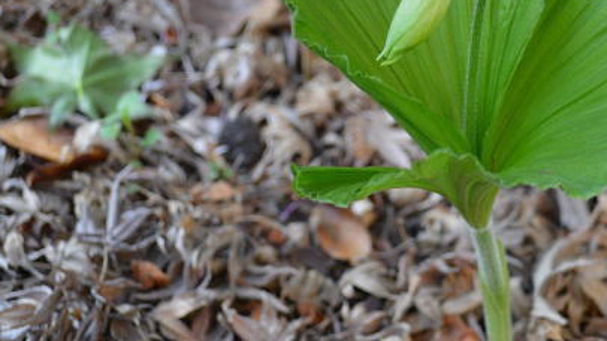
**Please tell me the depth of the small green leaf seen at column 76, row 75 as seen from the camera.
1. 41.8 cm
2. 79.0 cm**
2. 79.0 cm

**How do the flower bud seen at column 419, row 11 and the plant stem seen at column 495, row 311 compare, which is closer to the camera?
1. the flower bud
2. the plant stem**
1. the flower bud

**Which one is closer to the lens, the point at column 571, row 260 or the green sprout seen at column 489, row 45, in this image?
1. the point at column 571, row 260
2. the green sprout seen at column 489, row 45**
2. the green sprout seen at column 489, row 45

